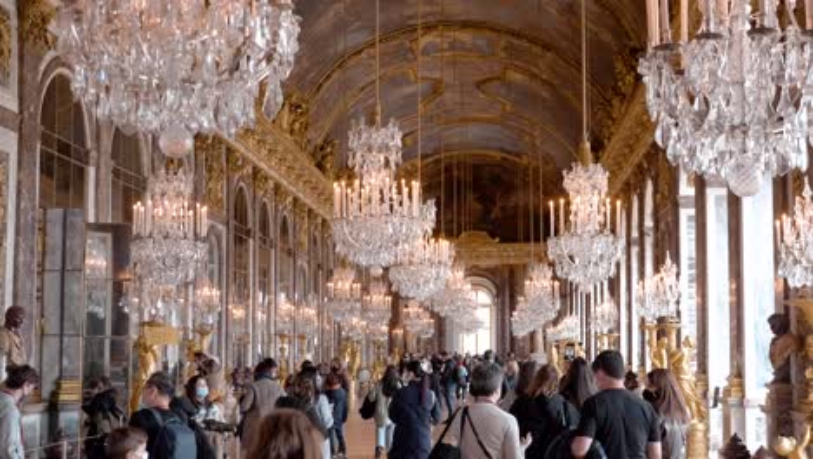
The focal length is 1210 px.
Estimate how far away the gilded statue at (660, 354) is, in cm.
1324.2
